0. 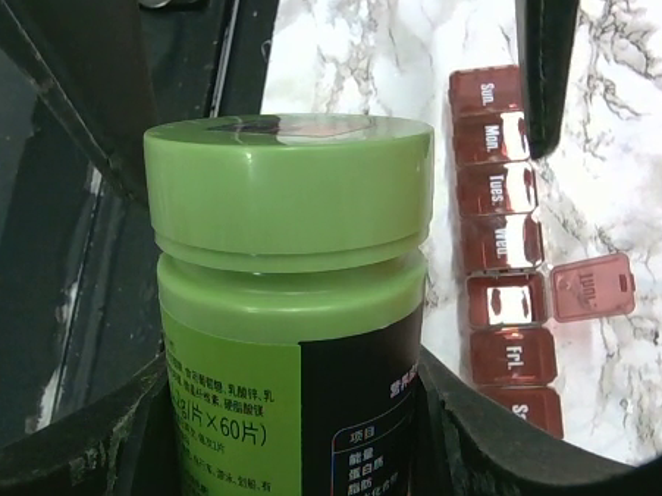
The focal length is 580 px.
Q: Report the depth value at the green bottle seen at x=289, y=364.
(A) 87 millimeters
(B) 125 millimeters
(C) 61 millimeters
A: A
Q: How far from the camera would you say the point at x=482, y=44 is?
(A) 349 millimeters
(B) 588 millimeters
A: A
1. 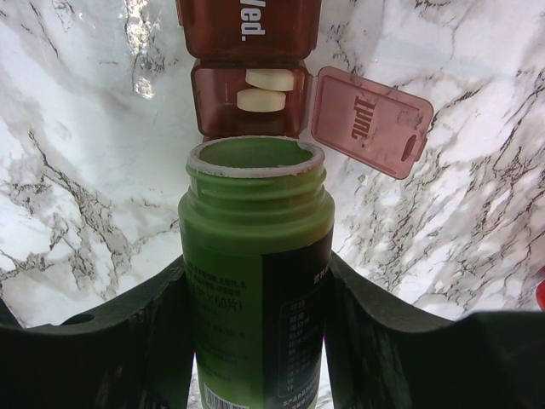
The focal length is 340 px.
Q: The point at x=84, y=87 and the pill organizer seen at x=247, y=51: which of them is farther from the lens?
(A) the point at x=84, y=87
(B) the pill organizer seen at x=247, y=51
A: A
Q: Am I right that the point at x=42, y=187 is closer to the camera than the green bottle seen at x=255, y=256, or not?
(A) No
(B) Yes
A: A
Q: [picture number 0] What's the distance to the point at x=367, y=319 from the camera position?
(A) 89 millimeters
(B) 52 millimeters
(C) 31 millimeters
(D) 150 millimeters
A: A
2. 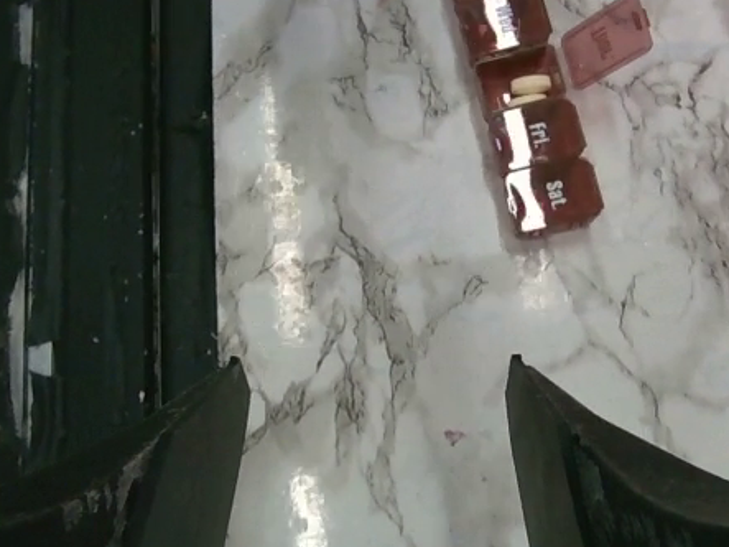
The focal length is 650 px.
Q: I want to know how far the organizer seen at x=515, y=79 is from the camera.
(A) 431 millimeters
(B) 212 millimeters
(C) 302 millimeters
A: C
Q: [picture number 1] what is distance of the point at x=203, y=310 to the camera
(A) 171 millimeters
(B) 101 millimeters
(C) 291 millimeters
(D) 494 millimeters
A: B
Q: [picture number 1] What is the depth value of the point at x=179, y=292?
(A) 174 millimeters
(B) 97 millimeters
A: B
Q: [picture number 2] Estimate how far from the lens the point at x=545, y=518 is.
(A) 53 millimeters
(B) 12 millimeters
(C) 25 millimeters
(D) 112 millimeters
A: D
